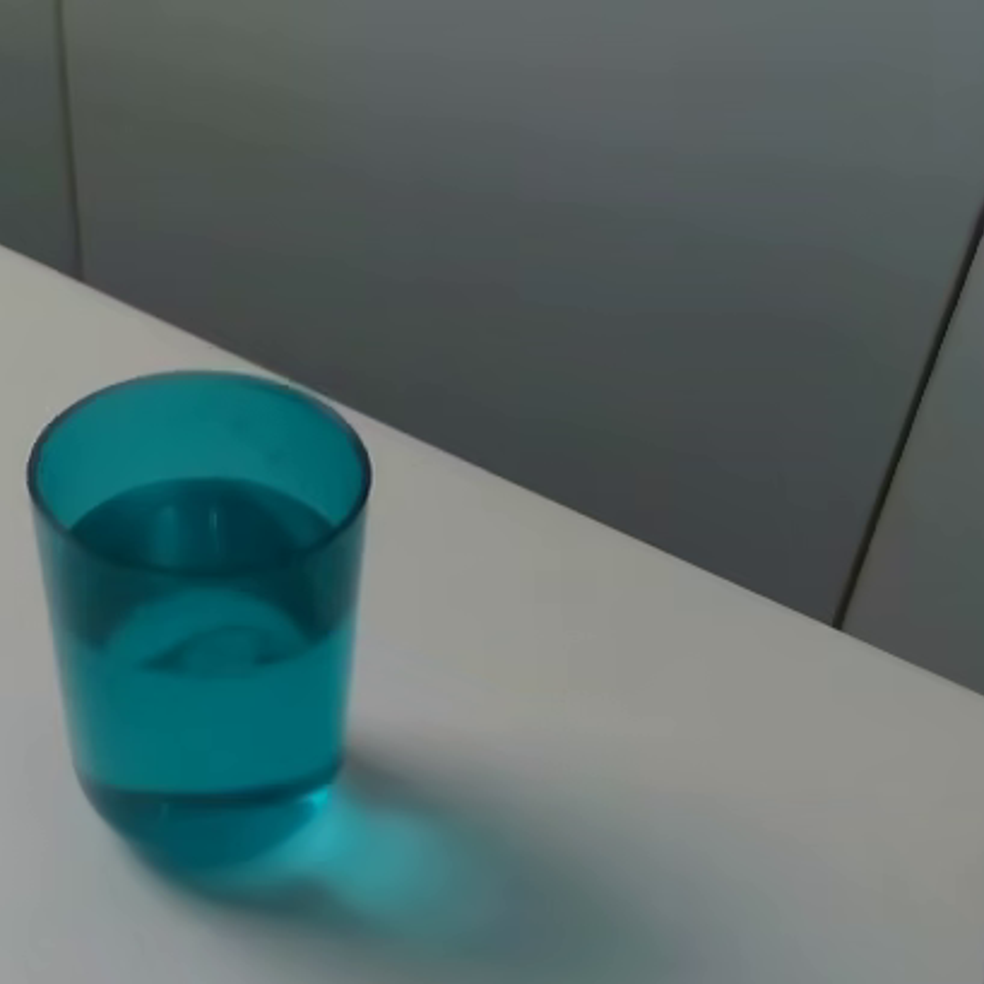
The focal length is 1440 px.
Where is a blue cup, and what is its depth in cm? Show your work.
Pixel: (198, 494)
Edge pixels: (199, 371), (199, 864)
Size in pixels = 864 − 371 = 493 px
True size ≈ 11.2 cm
Distance = focal length × true size / size in pixels = 1440 × 11.2 / 493 = 32.7 cm
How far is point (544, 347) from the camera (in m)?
0.612
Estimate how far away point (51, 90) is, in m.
0.661
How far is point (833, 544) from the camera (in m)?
0.599
